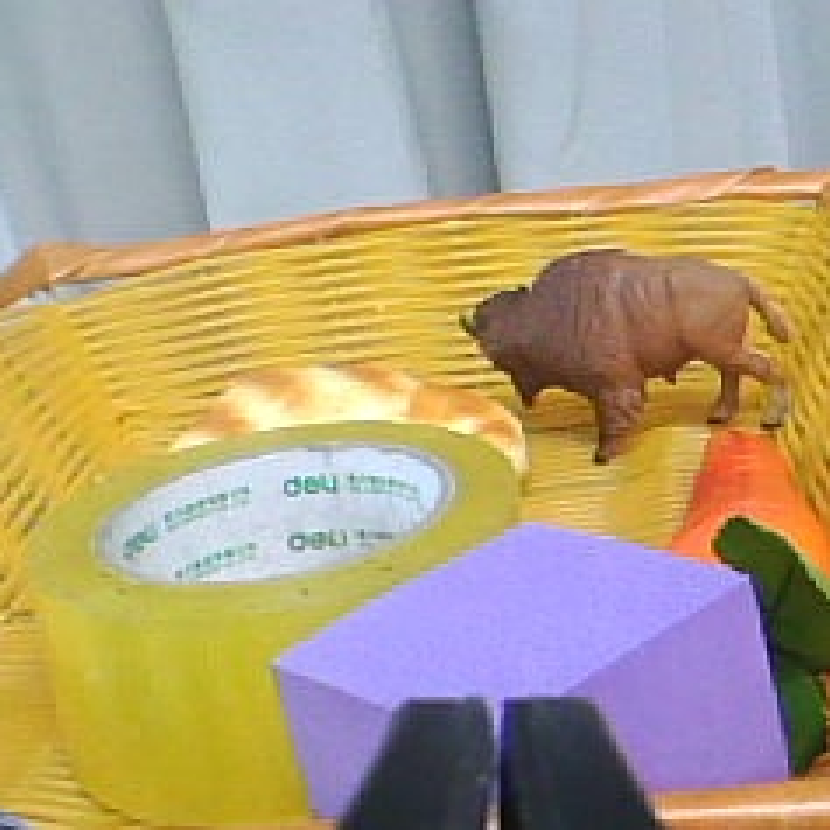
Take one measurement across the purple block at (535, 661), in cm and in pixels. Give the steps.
True size ≈ 7.8 cm
Endpoints: (282, 681), (767, 644)
Size in pixels = √((767 − 282)² + (681 − 644)²) = 486 px
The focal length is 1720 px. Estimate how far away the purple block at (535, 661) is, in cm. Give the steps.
Distance from the camera = focal length × true size ÷ size in pixels = 1720 × 7.8 ÷ 486 = 27.6 cm
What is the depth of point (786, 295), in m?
0.553
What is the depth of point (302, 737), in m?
0.279
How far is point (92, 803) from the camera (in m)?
0.362
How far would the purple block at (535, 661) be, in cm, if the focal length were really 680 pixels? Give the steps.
Distance from the camera = focal length × true size ÷ size in pixels = 680 × 7.8 ÷ 486 = 10.9 cm
